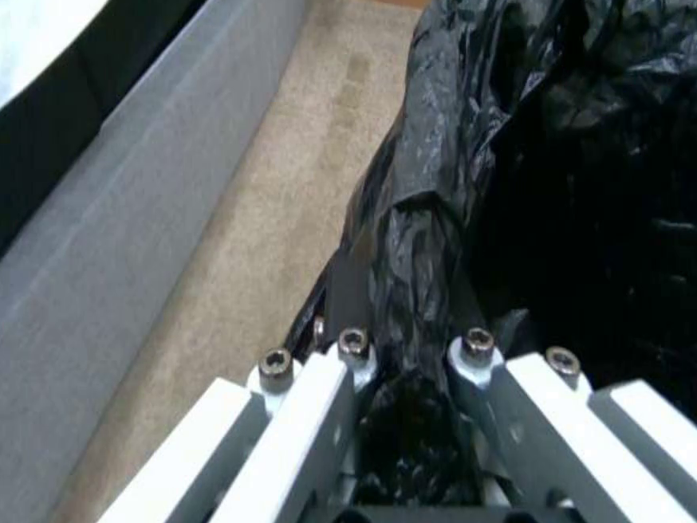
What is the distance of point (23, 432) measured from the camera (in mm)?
330

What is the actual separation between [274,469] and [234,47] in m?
0.569

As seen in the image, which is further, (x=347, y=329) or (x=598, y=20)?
(x=598, y=20)

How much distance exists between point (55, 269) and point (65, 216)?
0.124 feet

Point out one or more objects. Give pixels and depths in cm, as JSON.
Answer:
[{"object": "black bag", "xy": [593, 203], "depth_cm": 18.8}]

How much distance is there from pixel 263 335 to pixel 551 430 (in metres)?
0.446

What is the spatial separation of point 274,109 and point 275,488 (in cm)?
69.5

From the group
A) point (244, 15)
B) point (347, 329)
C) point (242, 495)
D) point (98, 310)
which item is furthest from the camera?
point (244, 15)

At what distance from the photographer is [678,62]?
0.149 meters

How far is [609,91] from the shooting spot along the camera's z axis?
16.0cm

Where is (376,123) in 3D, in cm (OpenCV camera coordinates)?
(5.0, -18.7, 70.1)

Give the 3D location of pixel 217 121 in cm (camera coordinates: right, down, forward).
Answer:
(-18.2, -14.6, 53.8)

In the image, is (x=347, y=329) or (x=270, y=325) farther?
(x=270, y=325)

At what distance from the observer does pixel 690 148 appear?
162 mm

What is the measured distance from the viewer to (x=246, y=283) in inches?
20.83

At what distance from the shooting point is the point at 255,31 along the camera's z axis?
1.991 ft

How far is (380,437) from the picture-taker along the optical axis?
0.094 meters

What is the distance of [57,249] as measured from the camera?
333mm
